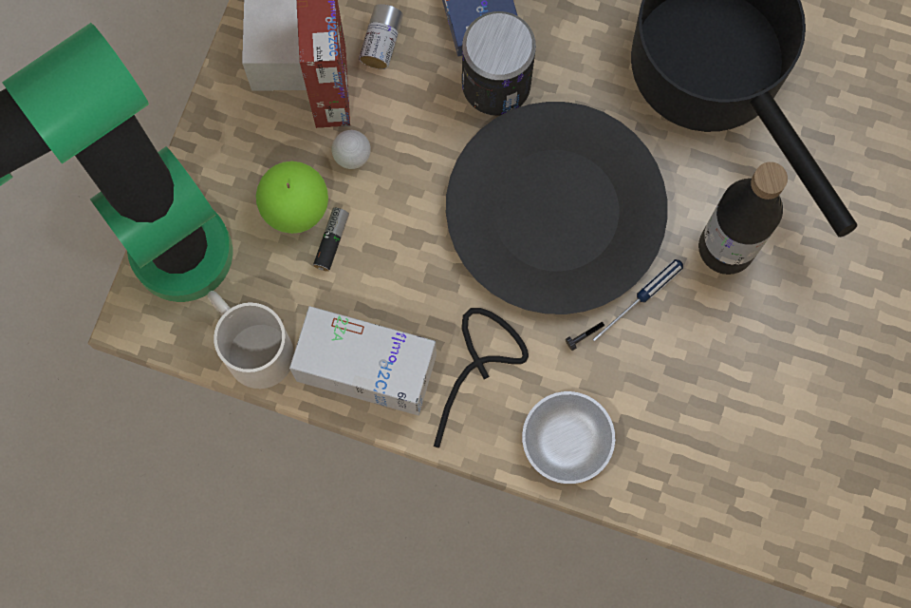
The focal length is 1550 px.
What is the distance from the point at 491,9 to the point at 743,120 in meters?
0.29

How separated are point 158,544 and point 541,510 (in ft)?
1.91

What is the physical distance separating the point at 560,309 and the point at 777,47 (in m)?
0.38

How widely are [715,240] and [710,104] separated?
0.14 m

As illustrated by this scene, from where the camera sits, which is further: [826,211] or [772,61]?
[772,61]

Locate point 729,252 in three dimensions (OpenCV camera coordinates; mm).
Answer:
(272, -51, 1540)

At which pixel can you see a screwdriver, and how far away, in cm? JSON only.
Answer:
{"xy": [651, 288], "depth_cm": 159.8}

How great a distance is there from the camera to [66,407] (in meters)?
2.39

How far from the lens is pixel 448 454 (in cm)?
157.1

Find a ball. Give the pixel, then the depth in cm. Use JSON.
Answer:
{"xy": [351, 149], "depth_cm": 160.5}

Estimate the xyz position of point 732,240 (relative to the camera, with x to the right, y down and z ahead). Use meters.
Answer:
(0.269, -0.061, 1.506)

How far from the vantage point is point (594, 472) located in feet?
5.07

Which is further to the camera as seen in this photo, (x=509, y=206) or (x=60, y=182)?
(x=60, y=182)

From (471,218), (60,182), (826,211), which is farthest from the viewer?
(60,182)

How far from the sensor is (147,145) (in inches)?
53.16

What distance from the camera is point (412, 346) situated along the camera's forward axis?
1.52 meters

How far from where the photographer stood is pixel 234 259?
161.8 cm

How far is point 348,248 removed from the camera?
162.1 centimetres

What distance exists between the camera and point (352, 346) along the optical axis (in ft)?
5.00
